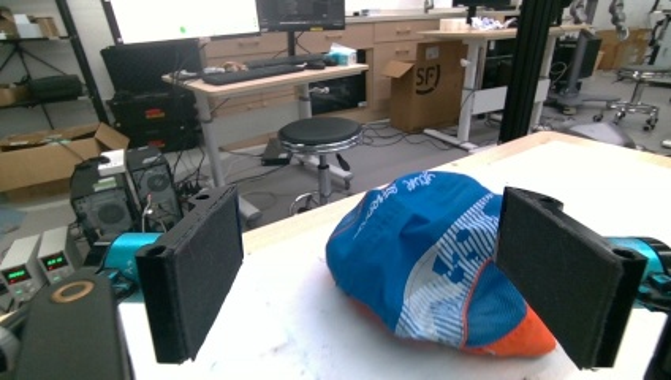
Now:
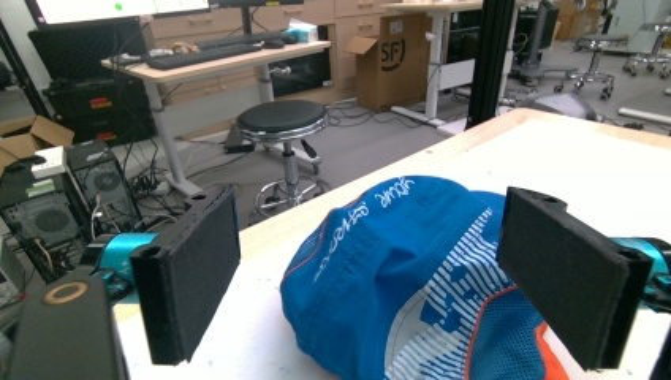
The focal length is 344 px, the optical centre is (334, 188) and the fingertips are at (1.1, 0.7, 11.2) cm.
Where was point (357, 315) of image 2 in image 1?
[385, 259]
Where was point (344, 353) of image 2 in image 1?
[374, 286]
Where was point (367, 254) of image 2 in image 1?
[395, 217]
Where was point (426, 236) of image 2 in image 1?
[440, 211]
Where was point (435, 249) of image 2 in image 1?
[446, 217]
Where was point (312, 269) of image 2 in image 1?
[352, 231]
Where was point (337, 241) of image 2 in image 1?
[373, 209]
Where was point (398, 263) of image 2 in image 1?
[417, 225]
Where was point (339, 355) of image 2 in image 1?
[370, 287]
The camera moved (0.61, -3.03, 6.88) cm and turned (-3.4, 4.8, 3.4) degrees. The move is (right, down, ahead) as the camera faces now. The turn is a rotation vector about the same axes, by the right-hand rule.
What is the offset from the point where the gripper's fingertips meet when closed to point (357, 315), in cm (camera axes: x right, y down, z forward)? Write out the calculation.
In image 1: (385, 259)
Lens distortion: small
With the camera's turn undone = (385, 259) rotated by (3.4, -4.8, -3.4) degrees = (359, 235)
Parallax in y = 235 − 315 = -80 px
Pixels from centre = 235 − 188 = 47 px
Depth = (focal length × move down − pixels from centre × move ahead) ÷ parallax = (344 × (-3.03) − 47 × 6.88) ÷ (-80) = (-1042.32 − 323.36) ÷ (-80) = -1365.68 ÷ (-80) = 17.1 cm
Right of the camera = (x − centre x) × depth ÷ focal length = (357 − 334) × 17.1 ÷ 344 = 1.1 cm
Down from the camera = (y − centre y) × depth ÷ focal length = (315 − 188) × 17.1 ÷ 344 = 6.3 cm
Offset = (right, down, depth) − fingertips = (1.1, 6.3, 17.1) − (1.1, 0.7, 11.2) = (0.0, 5.6, 5.9) cm
Would the fingertips close on that exact spot? no
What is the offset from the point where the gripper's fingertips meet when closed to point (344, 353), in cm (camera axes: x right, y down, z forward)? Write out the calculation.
In image 1: (374, 286)
Lens distortion: small
With the camera's turn undone = (374, 286) rotated by (3.4, -4.8, -3.4) degrees = (350, 262)
Parallax in y = 262 − 353 = -91 px
Pixels from centre = 262 − 188 = 74 px
Depth = (focal length × move down − pixels from centre × move ahead) ÷ parallax = (344 × (-3.03) − 74 × 6.88) ÷ (-91) = (-1042.32 − 509.12) ÷ (-91) = -1551.44 ÷ (-91) = 17.0 cm
Right of the camera = (x − centre x) × depth ÷ focal length = (344 − 334) × 17.0 ÷ 344 = 0.5 cm
Down from the camera = (y − centre y) × depth ÷ focal length = (353 − 188) × 17.0 ÷ 344 = 8.2 cm
Offset = (right, down, depth) − fingertips = (0.5, 8.2, 17.0) − (1.1, 0.7, 11.2) = (-0.6, 7.5, 5.8) cm
Would the fingertips close on that exact spot? no
